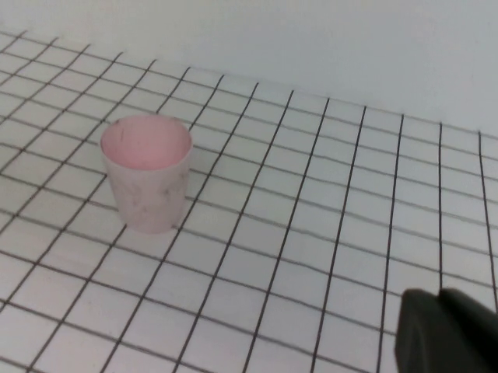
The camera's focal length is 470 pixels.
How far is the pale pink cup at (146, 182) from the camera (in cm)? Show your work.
Real size ≈ 10.4 cm
Edges: (146, 115), (146, 232)
Size in the image = 232 - 115 = 117 px
Distance from the camera = focal length × real size / size in the image = 470 × 10.4 / 117 = 41.8 cm
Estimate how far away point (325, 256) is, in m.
0.432
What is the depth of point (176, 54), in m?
0.615
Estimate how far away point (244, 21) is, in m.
0.562
